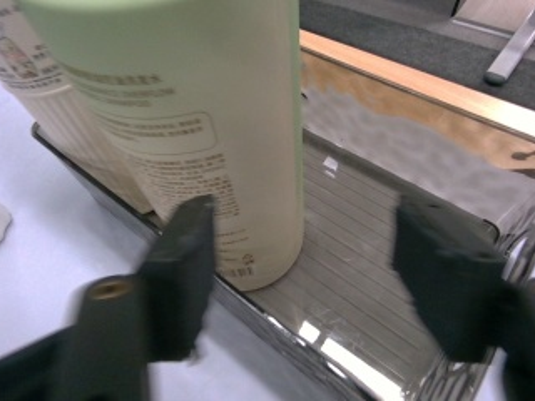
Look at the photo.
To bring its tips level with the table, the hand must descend 12.4 centimetres.
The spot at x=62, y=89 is 11.7 centimetres above the table.
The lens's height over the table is 22.3 centimetres.
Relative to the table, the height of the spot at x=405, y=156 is 2.3 centimetres.
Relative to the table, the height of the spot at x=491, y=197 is 2.3 centimetres.
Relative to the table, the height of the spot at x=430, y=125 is 5.7 centimetres.
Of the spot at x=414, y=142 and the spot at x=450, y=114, the spot at x=414, y=142 is lower.
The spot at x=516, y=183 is 4.2 centimetres above the table.
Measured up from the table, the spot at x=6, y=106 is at 0.0 centimetres.
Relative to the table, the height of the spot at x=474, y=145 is 5.7 centimetres.
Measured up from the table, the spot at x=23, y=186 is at 0.0 centimetres.
